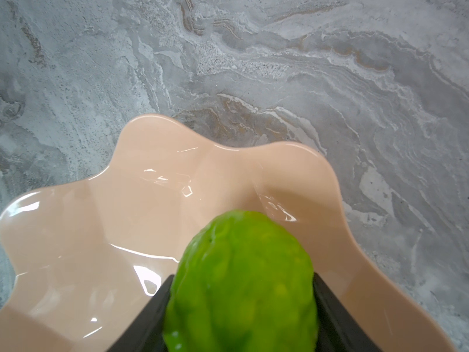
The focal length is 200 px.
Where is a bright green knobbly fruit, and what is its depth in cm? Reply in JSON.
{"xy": [241, 306], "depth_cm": 6.2}
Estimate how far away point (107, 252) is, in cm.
14.9
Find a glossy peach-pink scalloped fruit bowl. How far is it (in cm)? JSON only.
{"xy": [95, 236], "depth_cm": 14.4}
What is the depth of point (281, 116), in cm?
17.6
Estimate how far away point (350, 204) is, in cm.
15.6
